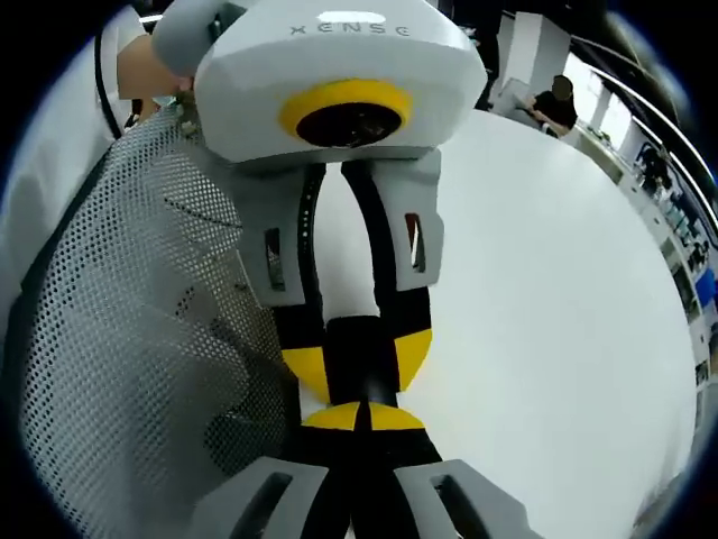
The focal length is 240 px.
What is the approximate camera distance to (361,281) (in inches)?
7.50

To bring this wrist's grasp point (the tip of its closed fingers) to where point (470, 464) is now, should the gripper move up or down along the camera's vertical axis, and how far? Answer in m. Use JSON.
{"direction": "down", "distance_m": 0.066}

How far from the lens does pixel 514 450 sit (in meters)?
0.116

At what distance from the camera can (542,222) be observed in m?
0.241

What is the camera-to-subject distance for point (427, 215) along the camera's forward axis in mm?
102

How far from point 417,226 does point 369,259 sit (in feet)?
0.314

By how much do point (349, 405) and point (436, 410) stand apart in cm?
7.3

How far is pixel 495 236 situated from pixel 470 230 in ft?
0.100

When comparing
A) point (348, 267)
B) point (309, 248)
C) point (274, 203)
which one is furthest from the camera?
point (348, 267)

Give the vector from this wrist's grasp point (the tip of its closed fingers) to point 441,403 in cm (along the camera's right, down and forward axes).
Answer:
(4.4, 2.3, 1.3)

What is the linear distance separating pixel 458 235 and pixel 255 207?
0.631 feet

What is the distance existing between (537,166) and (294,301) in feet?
1.728

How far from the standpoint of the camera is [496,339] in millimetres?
163

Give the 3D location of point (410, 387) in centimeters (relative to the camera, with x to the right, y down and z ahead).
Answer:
(3.4, 6.8, 14.7)

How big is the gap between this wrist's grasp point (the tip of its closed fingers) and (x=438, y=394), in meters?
0.049

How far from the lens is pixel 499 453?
0.117 meters

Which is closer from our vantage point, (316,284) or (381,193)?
(381,193)

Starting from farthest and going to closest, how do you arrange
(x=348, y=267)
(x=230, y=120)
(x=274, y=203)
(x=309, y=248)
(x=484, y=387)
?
(x=348, y=267), (x=484, y=387), (x=309, y=248), (x=274, y=203), (x=230, y=120)

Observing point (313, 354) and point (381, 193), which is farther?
point (313, 354)

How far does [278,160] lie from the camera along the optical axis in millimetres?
77

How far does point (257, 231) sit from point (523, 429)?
217 mm

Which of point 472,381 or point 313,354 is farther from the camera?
point 472,381

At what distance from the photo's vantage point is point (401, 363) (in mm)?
131

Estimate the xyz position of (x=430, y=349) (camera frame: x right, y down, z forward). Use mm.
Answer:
(51, 45, 161)

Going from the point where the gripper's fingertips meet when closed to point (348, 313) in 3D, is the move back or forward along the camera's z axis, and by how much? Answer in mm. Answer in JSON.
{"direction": "forward", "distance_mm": 49}

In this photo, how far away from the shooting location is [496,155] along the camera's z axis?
1.090 ft

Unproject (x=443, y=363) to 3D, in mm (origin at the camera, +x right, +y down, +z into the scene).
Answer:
(60, 54, 155)
